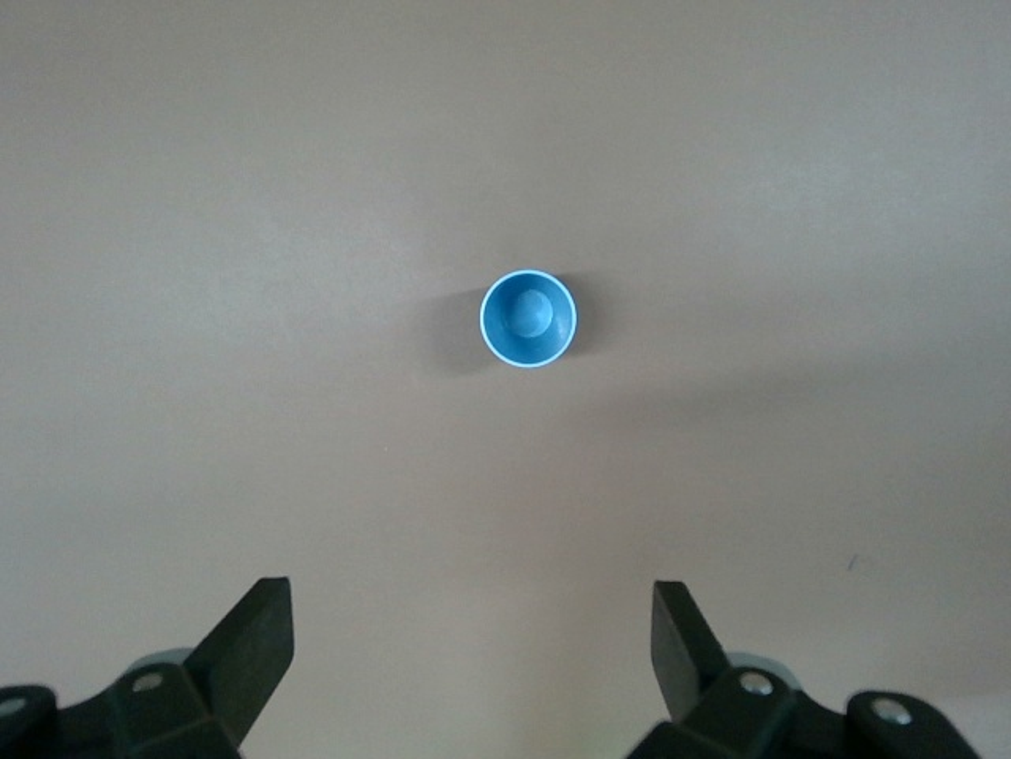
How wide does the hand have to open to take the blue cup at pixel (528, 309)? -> about 8.5 centimeters
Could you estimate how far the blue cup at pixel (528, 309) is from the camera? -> about 58.3 centimeters
